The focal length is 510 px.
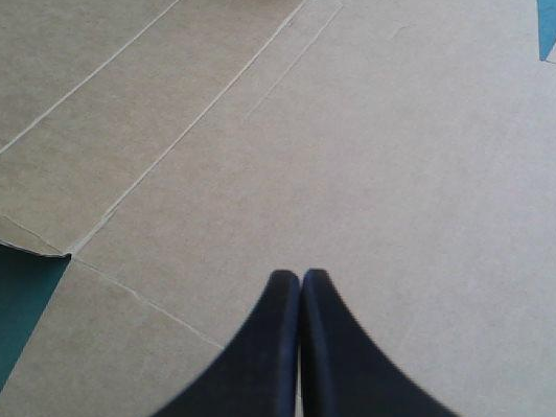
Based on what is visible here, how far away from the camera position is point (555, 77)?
351 millimetres

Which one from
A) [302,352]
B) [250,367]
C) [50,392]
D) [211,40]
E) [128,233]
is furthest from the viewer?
[211,40]

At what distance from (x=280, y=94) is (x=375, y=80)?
0.069m

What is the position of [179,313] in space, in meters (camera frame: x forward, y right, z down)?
(0.280, -0.052, 0.055)

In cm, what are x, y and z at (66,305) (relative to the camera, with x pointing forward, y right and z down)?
(28.7, -11.4, 5.2)

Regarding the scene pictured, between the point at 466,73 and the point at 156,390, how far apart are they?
28.4cm

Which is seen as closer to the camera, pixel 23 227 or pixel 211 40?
pixel 23 227

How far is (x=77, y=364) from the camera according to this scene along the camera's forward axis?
0.270 meters

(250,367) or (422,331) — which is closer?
(250,367)

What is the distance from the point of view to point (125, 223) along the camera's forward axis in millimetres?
313

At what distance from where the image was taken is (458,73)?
36.0cm

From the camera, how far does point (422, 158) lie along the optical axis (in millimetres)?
323

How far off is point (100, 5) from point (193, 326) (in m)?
0.300

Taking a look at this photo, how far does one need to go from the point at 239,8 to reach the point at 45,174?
0.659 feet

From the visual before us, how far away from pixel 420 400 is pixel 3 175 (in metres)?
0.336

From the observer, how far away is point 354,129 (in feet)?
1.113

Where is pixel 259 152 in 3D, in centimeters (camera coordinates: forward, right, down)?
(33.5, -1.2, -3.7)

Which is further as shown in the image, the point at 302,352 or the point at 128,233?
the point at 128,233

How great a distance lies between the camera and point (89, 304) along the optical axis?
11.29 inches

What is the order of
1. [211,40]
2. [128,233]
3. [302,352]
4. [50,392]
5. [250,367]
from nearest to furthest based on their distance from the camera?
[250,367] < [302,352] < [50,392] < [128,233] < [211,40]

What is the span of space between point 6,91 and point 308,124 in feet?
0.738

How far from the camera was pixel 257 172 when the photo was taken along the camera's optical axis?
1.068ft

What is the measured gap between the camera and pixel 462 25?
1.268ft
